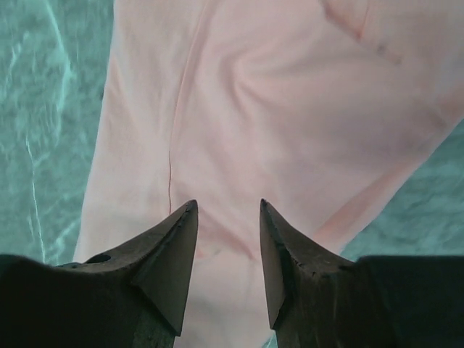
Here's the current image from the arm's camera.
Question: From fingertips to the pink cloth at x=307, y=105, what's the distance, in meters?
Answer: 0.098 m

